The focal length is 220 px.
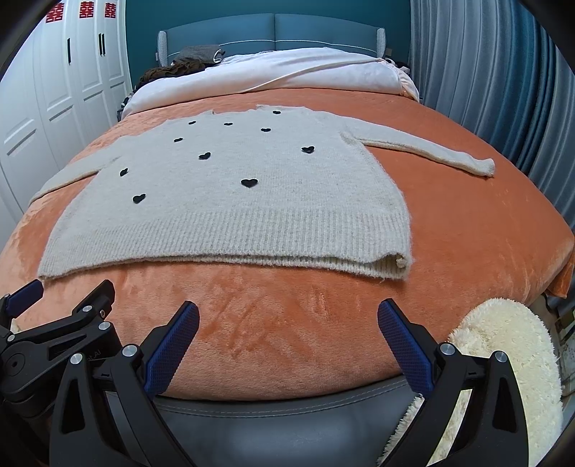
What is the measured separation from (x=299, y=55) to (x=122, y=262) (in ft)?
4.227

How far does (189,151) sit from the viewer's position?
0.340 meters

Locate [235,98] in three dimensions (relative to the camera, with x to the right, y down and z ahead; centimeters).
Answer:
(-21.4, -57.6, 74.6)

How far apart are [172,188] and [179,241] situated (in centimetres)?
10.8

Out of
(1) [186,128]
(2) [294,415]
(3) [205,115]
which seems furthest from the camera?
(3) [205,115]

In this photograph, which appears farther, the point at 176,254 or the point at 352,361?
the point at 176,254

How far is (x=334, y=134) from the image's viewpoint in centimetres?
38.2

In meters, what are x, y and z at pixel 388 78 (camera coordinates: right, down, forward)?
(0.620, -1.020, 1.017)

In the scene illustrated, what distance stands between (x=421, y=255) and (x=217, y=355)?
200 mm

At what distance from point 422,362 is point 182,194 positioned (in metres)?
0.276

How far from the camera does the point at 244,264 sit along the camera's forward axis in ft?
0.605

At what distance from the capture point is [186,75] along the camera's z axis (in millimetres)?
773

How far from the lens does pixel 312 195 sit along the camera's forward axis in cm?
23.9

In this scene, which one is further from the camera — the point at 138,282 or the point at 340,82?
the point at 340,82

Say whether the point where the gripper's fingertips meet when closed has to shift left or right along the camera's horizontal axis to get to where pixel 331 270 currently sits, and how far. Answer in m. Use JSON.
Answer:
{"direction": "right", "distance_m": 0.034}

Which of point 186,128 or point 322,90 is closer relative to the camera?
point 186,128

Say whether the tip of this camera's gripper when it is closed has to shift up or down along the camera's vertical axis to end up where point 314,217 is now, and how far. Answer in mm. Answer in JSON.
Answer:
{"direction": "up", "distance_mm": 60}

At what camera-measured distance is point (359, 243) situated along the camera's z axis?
0.190m

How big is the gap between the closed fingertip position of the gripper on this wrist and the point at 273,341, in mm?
41

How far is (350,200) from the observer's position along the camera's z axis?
0.234m

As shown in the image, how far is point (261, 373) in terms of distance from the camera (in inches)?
5.28

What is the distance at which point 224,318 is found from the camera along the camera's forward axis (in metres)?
0.156

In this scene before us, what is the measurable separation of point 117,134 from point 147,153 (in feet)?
1.450

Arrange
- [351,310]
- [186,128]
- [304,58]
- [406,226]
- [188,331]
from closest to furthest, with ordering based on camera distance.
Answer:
[188,331] → [351,310] → [406,226] → [186,128] → [304,58]

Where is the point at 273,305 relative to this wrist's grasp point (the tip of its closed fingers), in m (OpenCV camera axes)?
(-0.013, 0.011, 0.035)

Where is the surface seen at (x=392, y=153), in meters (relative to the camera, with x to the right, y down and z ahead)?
(0.191, -0.162, 0.360)

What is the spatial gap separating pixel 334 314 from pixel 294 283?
0.040m
